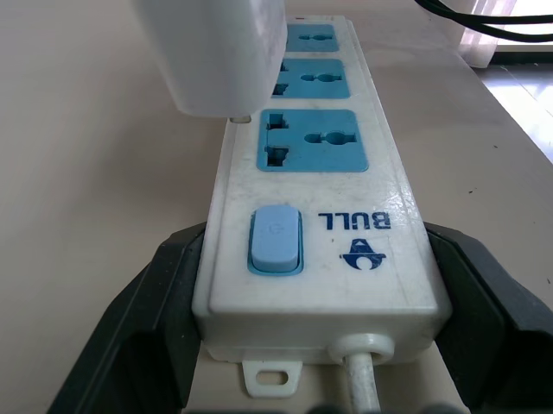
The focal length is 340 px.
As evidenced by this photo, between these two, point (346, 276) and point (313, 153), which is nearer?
point (346, 276)

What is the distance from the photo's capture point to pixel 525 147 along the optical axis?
0.16 metres

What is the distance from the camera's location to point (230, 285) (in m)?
0.07

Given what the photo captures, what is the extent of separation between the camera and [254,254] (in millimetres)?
76

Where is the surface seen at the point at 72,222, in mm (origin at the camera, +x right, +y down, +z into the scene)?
(-74, 5, 122)

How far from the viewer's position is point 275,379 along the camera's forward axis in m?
0.09

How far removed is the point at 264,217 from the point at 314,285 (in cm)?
2.0

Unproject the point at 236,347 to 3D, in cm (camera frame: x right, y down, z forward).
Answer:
(-1.0, 3.4, 8.3)

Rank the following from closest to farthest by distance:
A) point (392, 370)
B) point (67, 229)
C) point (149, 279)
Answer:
point (149, 279)
point (392, 370)
point (67, 229)

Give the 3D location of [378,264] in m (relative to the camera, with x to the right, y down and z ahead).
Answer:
(0.023, 0.013, 0.078)

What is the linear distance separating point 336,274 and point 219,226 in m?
0.03

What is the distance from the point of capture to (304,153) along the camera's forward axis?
0.10 meters

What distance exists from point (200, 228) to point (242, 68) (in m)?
0.04

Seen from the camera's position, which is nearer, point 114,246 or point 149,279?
point 149,279

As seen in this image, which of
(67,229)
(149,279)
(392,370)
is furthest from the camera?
(67,229)

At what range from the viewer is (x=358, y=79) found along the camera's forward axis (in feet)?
0.45

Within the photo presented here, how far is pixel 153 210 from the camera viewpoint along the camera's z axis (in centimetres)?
12.6

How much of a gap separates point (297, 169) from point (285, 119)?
25 mm

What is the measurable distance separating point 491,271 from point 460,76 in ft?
0.57

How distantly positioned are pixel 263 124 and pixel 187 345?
7.3cm

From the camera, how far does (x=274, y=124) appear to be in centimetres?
12.1

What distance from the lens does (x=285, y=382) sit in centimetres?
9.0
